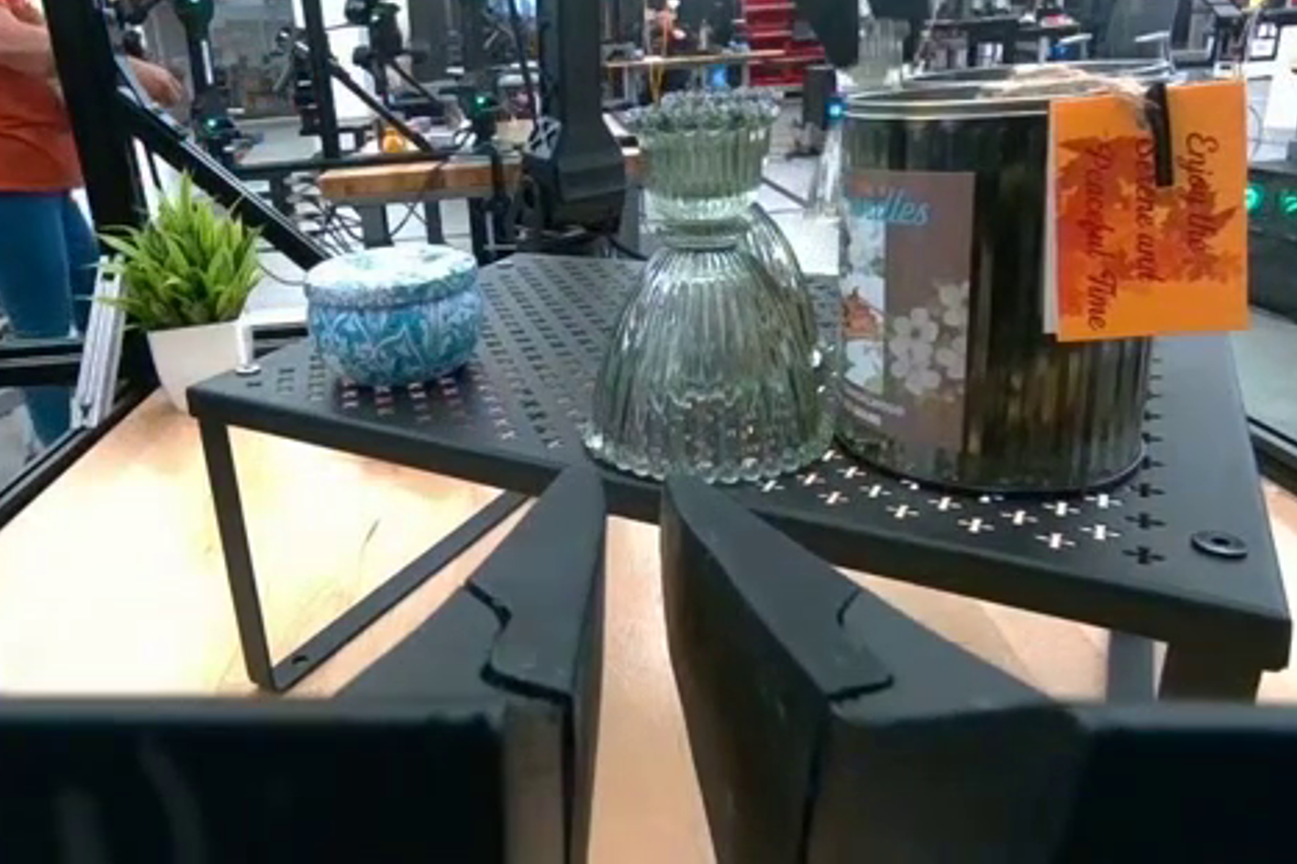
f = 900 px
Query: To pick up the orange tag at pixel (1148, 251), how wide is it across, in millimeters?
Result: 38 millimeters
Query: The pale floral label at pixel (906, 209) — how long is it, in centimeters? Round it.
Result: 6 centimeters
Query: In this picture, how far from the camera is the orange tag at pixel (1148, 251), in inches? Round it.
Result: 7 inches
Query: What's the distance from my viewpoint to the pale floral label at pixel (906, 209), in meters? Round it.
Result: 0.20 meters
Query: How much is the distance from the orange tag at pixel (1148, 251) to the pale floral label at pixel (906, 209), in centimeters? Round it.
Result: 5 centimeters
